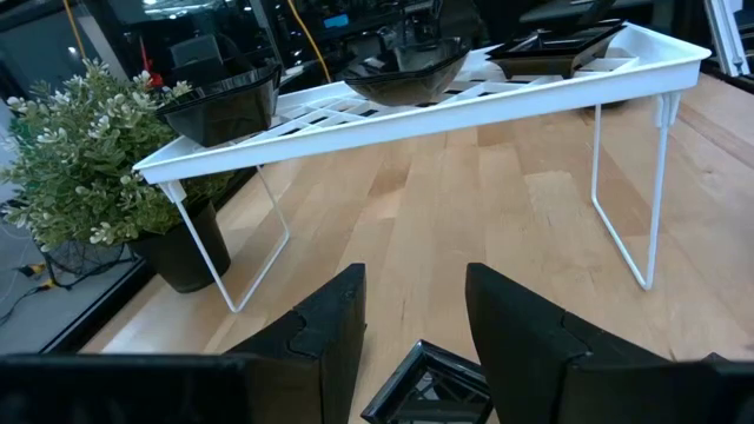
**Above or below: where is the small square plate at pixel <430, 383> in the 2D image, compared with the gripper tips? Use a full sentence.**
The small square plate at pixel <430, 383> appears below the gripper tips in the 2D image.

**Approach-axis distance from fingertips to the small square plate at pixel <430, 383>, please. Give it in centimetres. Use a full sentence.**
For the fingertips to be even with the small square plate at pixel <430, 383>, the arm must advance 9.0 cm.

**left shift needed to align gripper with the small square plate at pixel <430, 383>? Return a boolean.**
false

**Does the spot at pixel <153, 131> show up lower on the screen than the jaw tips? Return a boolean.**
False.

